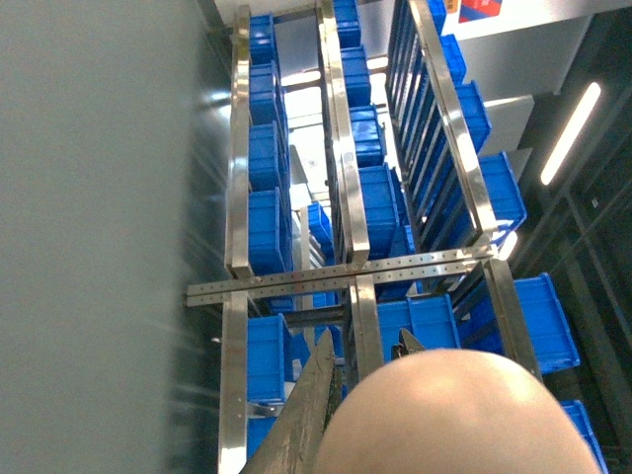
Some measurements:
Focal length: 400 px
Prompt: Estimate the distance between the camera and pixel x=475, y=106. Tell me briefly.
Response: Approximately 2.0 meters.

Prompt: Distance from camera to pixel x=516, y=385: does it exceed 0.16 meters?
Response: no

Prompt: How far into the scene is pixel x=369, y=218, counting from the camera? Tell me briefly.
Response: That's 1.8 meters.

Prompt: Let me know the depth of pixel x=479, y=250. Tell me briefly.
Response: Maybe 1.7 meters.

